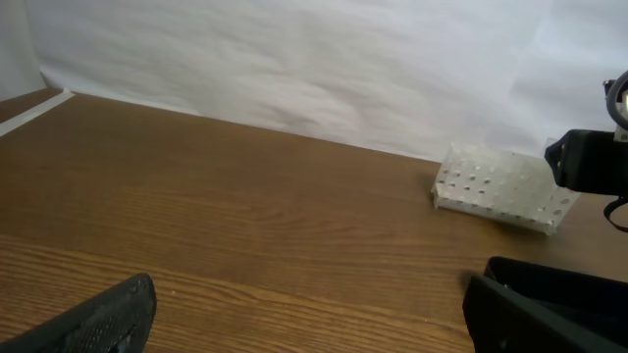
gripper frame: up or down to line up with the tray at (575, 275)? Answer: It's down.
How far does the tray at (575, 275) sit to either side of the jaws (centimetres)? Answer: Probably 27.3 cm right.
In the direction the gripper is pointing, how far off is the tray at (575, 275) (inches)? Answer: 7.9 in from the fingertips.
